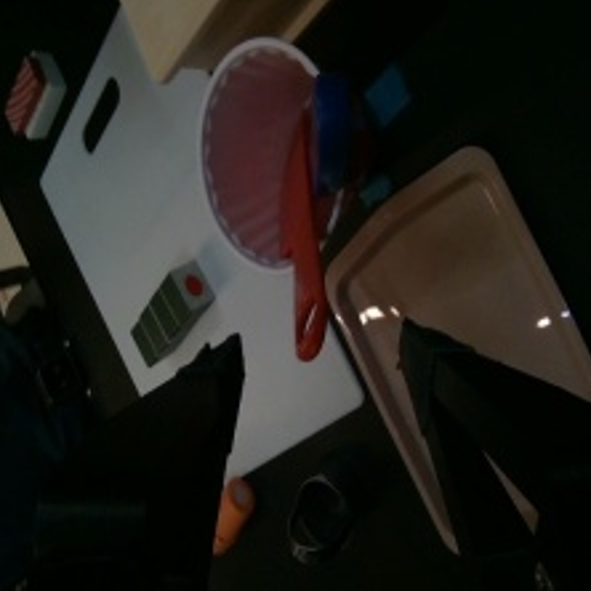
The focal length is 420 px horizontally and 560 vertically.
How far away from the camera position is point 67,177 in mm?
500

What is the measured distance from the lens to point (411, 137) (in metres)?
0.306

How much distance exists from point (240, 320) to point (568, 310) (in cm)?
27.7

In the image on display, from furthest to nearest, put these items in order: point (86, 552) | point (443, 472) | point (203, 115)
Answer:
point (203, 115), point (443, 472), point (86, 552)

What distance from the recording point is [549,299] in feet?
0.916

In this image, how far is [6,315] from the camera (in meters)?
0.929

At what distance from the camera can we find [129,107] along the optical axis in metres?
0.431

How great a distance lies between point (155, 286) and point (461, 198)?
0.325 m

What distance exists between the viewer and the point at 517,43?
264 mm

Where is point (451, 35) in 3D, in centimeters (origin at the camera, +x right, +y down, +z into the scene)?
(10.6, -13.2, 28.1)

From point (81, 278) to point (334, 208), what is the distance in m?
0.416

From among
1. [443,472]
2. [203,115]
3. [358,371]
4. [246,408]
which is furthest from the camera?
[246,408]

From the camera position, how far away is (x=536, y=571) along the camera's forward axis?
2.97 inches

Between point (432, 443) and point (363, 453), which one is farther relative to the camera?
point (363, 453)

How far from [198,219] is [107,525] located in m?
0.363

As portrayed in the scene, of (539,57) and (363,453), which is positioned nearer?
(539,57)

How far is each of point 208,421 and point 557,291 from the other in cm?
25.9

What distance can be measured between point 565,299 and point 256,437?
297mm

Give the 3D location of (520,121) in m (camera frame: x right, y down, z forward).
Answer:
(0.148, -0.086, 0.271)

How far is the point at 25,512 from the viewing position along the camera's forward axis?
795mm

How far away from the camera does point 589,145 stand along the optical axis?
256 mm

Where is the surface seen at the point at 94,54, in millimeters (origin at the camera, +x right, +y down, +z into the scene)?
(-212, -191, 441)

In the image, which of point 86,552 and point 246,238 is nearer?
point 86,552
